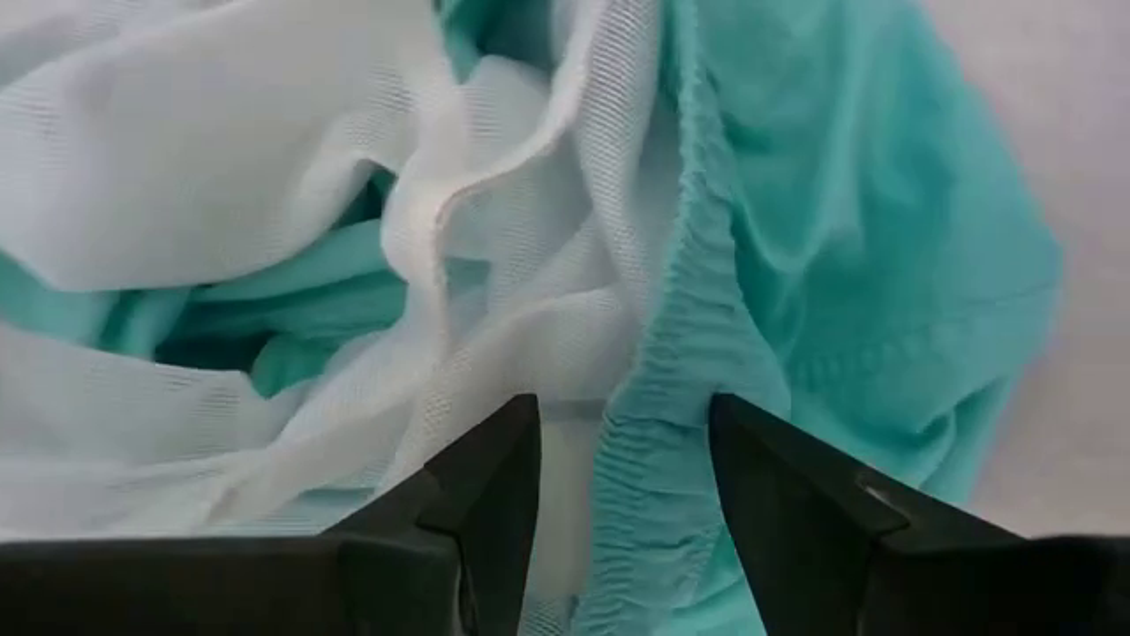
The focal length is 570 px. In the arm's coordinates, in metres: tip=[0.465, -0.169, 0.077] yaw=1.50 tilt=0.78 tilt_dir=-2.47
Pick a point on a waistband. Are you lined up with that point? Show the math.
Waistband: at (668, 382)
Spot straight below the gripper: (622, 424)
Offset right in the image ≈ 0.011 m
Offset up in the image ≈ 0.007 m
Image right, in the arm's axes = (cos(yaw), sin(yaw)) = (cos(1.50), sin(1.50)) = (0.071, 0.997)
Image up, in the arm's axes = (-sin(yaw), cos(yaw)) = (-0.997, 0.071)
Move = offset right × image right + offset up × image up = 0.011 × (0.071, 0.997) + 0.007 × (-0.997, 0.071) = (-0.006, 0.011) m
New position = tip + move = (0.465, -0.169) + (-0.006, 0.011) = (0.459, -0.158) m
Length of the move = √((-0.006)² + 0.011²) = 0.013 m
Lined up (within 0.02 m)? 0.013 < 0.02, so yes
